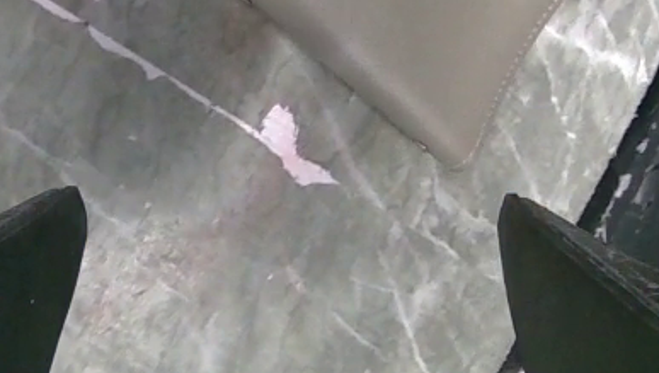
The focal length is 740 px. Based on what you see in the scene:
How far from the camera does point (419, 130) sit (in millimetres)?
227

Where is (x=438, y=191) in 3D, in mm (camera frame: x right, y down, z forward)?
(37, 1, 253)

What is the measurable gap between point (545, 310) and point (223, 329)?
0.416 feet

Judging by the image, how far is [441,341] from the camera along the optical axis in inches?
10.54

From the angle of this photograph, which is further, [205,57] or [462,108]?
[462,108]

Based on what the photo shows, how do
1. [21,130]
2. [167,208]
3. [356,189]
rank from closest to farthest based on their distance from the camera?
[21,130] → [167,208] → [356,189]

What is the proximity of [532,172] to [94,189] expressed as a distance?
6.13 inches

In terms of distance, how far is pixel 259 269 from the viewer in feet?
0.747

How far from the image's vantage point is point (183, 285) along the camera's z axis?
0.217 meters

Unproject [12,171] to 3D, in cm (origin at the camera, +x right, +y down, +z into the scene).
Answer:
(-8.2, -0.4, 18.8)

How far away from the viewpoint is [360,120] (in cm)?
23.3

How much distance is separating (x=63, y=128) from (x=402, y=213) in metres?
0.113

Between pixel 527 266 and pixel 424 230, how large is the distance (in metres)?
0.122

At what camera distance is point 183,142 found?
0.682 ft

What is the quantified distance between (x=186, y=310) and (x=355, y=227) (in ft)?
0.195

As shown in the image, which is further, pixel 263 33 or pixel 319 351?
pixel 319 351

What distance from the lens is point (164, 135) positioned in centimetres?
20.5

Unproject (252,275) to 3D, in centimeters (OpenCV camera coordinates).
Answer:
(-2.4, 2.7, 22.7)

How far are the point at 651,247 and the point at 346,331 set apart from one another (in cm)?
14.3

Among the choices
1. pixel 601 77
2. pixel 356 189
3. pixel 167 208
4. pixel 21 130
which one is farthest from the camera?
pixel 601 77

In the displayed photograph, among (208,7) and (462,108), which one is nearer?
(208,7)

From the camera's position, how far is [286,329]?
0.237 m

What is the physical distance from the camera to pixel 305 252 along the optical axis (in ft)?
0.768
